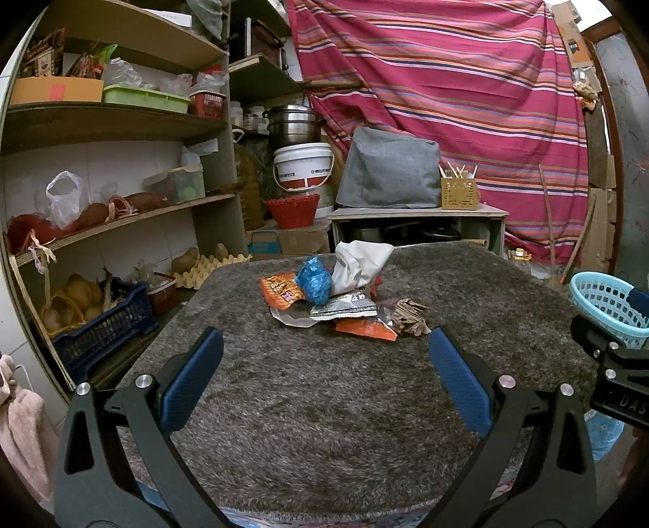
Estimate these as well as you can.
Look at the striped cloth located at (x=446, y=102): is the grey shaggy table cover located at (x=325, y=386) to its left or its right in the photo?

Left.

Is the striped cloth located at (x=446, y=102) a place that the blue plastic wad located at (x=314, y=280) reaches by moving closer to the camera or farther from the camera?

Farther.

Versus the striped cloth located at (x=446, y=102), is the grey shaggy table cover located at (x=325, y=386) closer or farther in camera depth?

Closer.

